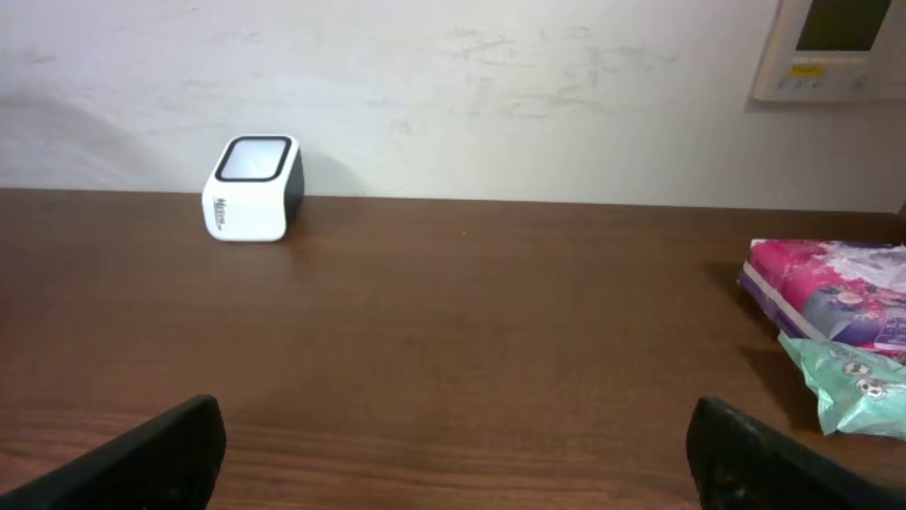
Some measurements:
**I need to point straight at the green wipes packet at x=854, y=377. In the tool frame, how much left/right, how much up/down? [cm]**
right by 25.2 cm, down by 11.7 cm

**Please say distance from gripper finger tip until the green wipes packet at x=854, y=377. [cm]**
31.9 cm

